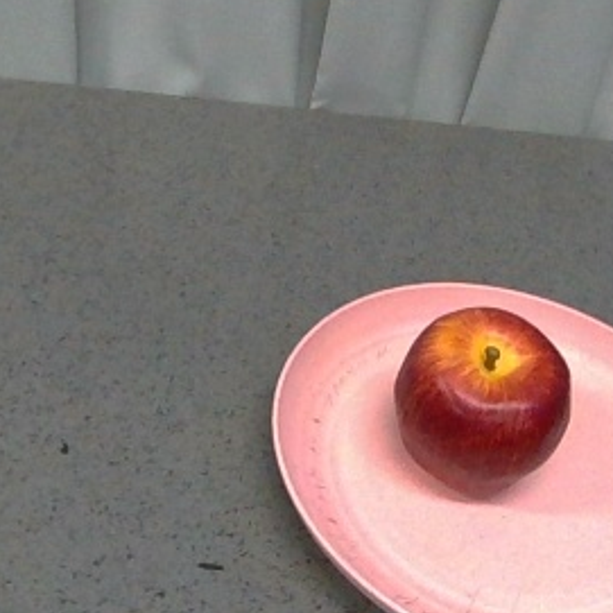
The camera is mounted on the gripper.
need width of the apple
It's about 2.9 in across.
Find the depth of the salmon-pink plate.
15.6 in.
